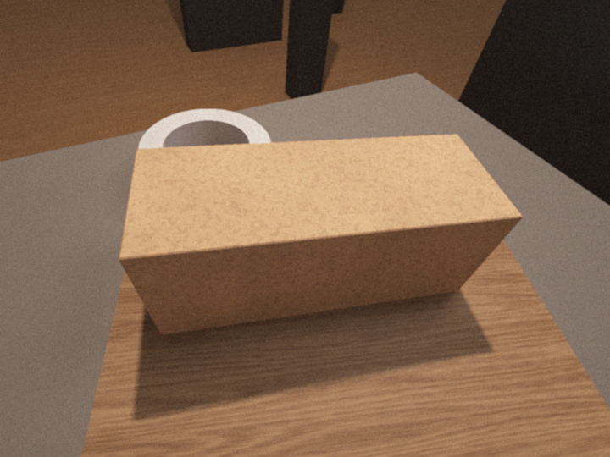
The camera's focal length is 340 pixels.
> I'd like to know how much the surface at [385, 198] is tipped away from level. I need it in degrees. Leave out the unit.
0
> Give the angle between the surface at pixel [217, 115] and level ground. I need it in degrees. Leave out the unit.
0
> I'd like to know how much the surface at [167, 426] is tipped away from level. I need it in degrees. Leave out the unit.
0
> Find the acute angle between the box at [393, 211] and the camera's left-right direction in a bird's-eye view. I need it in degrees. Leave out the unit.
12
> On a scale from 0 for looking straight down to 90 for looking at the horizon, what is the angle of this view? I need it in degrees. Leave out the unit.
40
